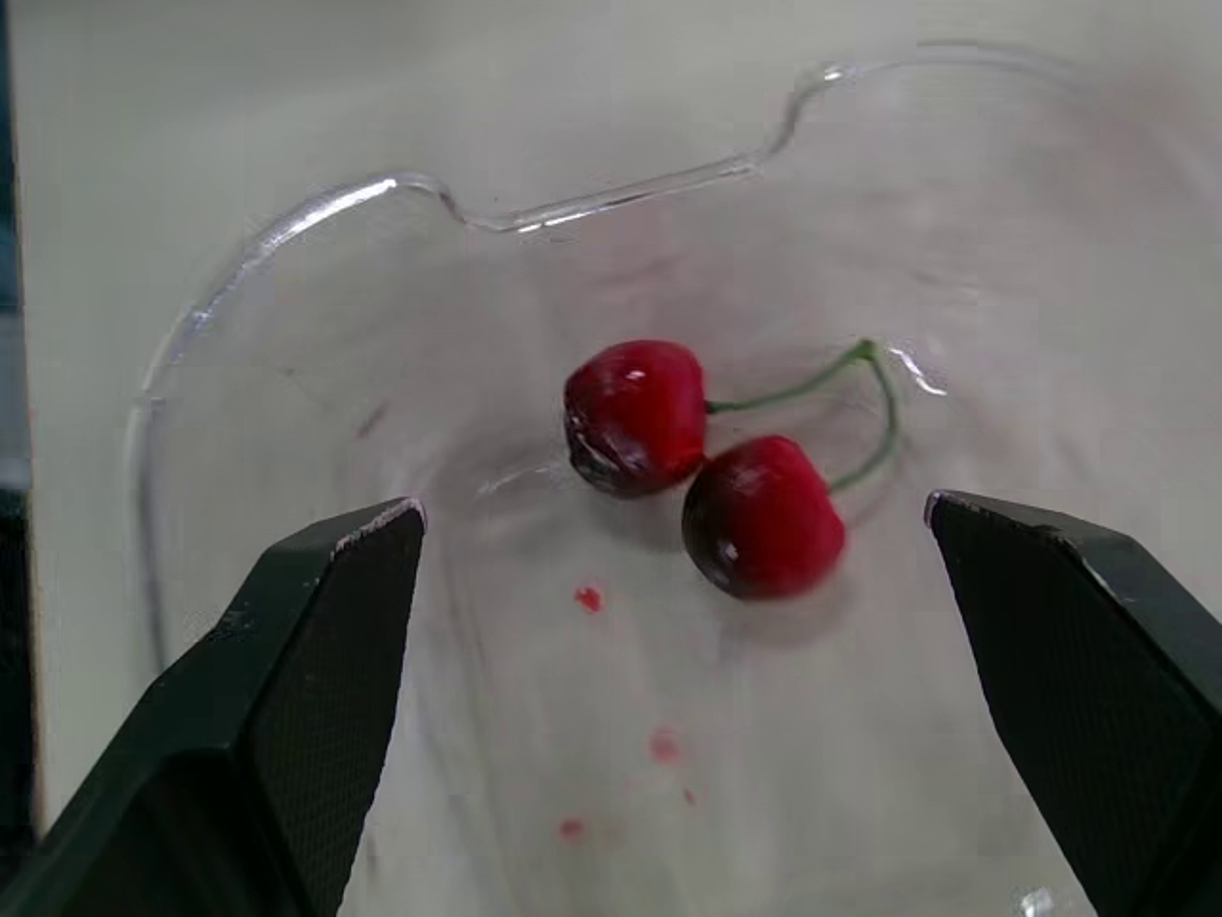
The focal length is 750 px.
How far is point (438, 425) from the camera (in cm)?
17.0
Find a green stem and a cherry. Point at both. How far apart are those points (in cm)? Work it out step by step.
Green stem: at (863, 352), depth: about 16.4 cm
Cherry: at (634, 402), depth: about 14.4 cm
Difference in the image plane: about 5.2 cm
Depth difference = 16.4 - 14.4 = 2.0 cm
Straight-line distance = sqrt(difference in the image plane^2 + depth difference^2) = sqrt(5.2^2 + 2.0^2) = 5.6 cm
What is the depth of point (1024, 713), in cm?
8.0
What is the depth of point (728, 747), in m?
0.148
